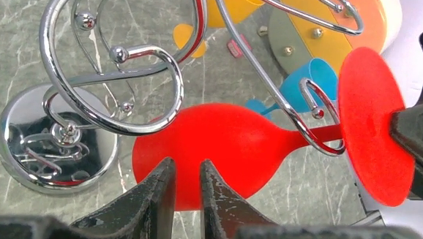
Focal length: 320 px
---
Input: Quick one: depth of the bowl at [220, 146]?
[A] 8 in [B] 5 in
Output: A
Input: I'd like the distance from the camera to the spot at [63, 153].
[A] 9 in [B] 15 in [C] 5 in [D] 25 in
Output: B
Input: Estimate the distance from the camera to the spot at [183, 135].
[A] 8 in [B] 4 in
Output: A
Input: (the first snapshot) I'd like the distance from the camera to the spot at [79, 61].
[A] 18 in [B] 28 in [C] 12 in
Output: A
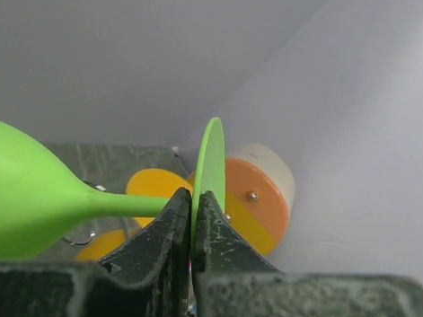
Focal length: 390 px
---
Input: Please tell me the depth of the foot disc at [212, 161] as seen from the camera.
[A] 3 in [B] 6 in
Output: B
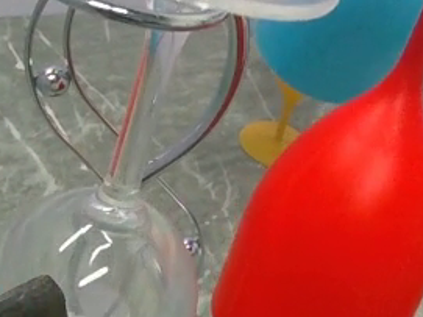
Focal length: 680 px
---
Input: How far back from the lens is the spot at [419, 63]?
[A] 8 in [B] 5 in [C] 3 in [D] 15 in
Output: A
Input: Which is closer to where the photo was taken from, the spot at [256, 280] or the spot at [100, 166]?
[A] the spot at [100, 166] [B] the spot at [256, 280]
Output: B
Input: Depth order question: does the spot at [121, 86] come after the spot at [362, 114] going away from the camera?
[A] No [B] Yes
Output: B
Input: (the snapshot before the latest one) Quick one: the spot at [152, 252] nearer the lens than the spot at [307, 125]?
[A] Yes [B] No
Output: A
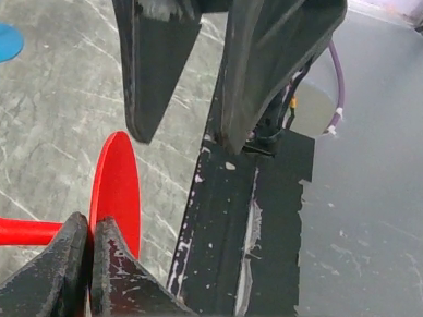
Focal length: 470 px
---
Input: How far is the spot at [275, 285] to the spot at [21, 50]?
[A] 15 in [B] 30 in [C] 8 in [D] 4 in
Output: A
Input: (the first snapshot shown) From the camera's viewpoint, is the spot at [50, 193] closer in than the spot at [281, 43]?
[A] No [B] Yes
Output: B
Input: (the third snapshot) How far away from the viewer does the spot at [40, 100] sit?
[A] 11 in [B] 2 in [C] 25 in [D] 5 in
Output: C
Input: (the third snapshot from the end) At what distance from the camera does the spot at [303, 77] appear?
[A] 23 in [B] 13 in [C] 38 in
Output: C
